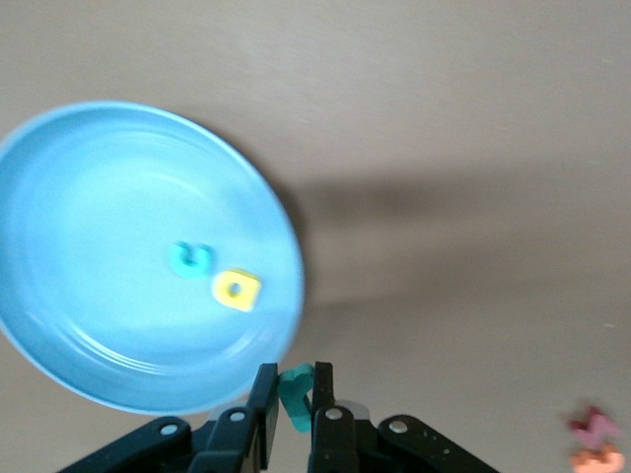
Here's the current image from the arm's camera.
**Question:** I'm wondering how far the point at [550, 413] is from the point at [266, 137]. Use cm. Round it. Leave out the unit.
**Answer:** 27

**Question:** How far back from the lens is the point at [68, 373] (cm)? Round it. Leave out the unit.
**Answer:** 25

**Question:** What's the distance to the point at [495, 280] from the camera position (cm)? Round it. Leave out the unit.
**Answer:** 24

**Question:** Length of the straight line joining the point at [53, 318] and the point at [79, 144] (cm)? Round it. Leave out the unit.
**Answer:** 12

